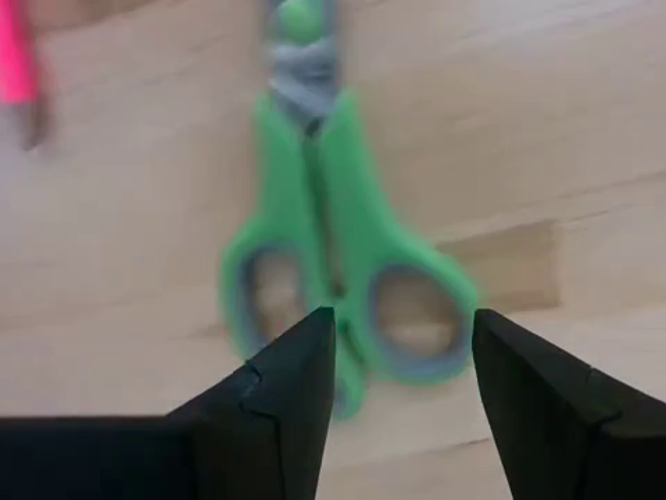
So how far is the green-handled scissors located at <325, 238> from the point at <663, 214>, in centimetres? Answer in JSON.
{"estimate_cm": 10.0}
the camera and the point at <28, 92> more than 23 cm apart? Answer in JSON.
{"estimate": false}
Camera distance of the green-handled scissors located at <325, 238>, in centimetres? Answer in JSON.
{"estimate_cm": 12.8}
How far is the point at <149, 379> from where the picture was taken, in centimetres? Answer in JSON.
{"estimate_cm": 15.8}
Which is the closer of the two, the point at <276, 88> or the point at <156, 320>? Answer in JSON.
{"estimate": "point at <276, 88>"}
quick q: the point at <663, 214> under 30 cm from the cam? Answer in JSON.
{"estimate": true}
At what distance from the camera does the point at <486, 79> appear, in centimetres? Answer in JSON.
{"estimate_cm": 11.2}
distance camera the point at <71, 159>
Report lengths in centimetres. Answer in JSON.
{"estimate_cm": 12.5}
